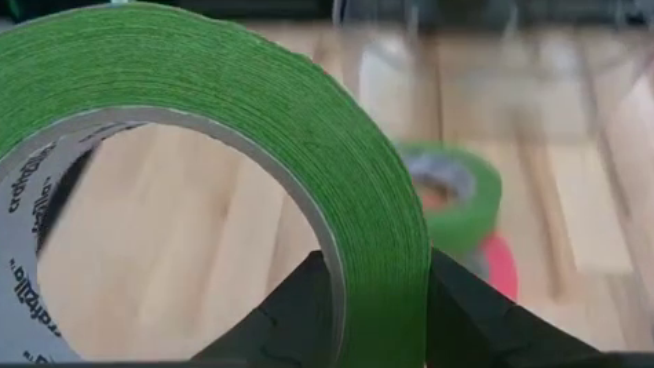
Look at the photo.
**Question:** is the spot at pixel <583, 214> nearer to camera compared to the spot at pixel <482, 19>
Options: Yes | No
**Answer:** Yes

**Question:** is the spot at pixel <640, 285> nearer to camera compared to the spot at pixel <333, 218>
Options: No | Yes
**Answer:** No

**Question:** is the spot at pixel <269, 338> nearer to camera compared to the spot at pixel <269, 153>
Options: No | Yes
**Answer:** Yes

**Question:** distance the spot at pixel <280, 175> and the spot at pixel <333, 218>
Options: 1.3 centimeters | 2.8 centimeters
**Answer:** 1.3 centimeters

